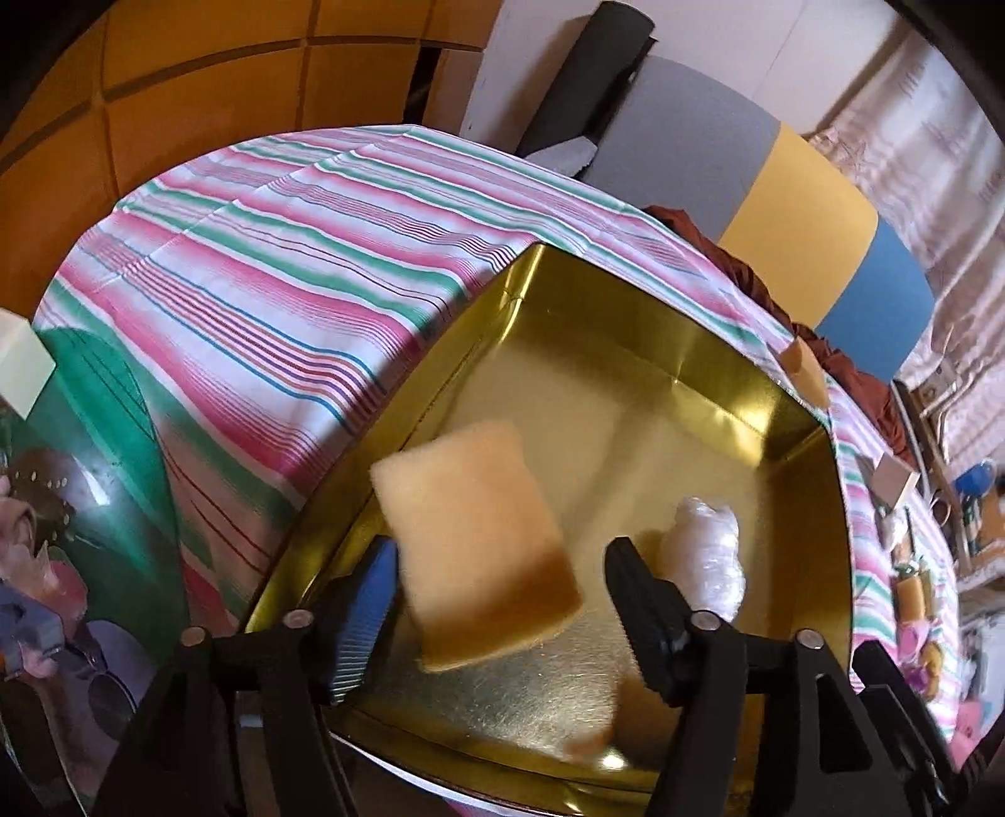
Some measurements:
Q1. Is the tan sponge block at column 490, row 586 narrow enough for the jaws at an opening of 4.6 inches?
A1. Yes

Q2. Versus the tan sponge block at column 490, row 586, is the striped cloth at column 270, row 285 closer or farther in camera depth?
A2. Farther

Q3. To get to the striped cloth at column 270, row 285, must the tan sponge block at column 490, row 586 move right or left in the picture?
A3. Left

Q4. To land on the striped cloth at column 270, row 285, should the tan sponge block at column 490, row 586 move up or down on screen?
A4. Up

